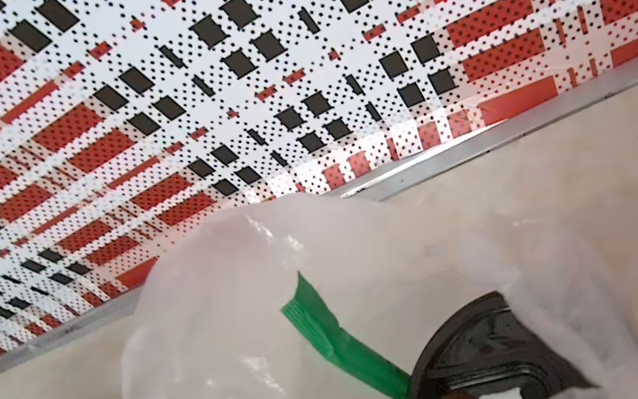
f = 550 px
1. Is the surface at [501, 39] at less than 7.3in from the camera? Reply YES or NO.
NO.
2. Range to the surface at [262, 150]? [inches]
22.4in or so.
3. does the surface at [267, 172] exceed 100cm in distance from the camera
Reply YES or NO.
NO.
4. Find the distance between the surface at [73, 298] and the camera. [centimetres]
Somewhere near 74.0cm.
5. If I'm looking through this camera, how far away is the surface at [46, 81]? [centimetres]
Roughly 50.4cm.
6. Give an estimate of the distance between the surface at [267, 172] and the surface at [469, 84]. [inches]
Roughly 8.6in in a straight line.
